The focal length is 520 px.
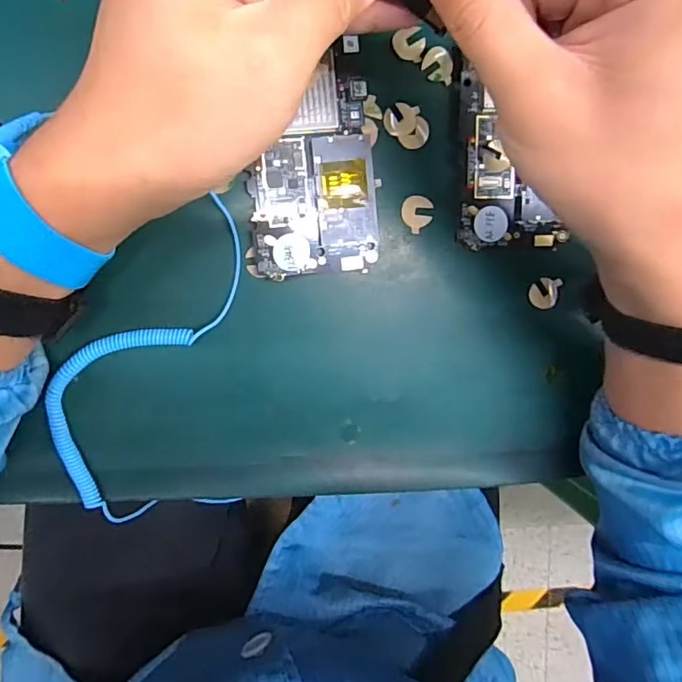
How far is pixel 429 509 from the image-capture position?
509 millimetres

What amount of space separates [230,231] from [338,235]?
2.25 inches

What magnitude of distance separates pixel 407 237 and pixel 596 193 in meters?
0.119

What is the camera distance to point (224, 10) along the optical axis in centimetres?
13.8

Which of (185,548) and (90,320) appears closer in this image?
(90,320)

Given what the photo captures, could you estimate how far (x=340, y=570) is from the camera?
0.478m

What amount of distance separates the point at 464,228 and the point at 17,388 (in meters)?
0.234

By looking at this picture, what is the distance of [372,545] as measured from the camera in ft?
1.612

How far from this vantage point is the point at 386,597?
0.461 m

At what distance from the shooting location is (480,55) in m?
0.168

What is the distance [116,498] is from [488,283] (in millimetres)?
240

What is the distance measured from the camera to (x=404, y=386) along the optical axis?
305 mm

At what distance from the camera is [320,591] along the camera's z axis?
442mm

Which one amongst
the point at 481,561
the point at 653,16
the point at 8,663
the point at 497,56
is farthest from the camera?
the point at 481,561

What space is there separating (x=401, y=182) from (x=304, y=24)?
138 millimetres

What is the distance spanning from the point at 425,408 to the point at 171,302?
0.512ft

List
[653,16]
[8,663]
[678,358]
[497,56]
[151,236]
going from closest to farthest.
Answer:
[653,16] → [497,56] → [678,358] → [151,236] → [8,663]

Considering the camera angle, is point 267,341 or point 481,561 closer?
point 267,341

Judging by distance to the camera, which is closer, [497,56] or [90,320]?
[497,56]

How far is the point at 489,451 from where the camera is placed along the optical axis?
0.320m

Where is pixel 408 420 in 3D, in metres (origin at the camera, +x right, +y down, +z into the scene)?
(0.038, 0.044, 0.308)

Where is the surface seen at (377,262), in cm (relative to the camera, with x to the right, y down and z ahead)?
(1.9, -4.5, 28.3)

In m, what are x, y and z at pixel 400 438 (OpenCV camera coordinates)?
(0.033, 0.054, 0.308)
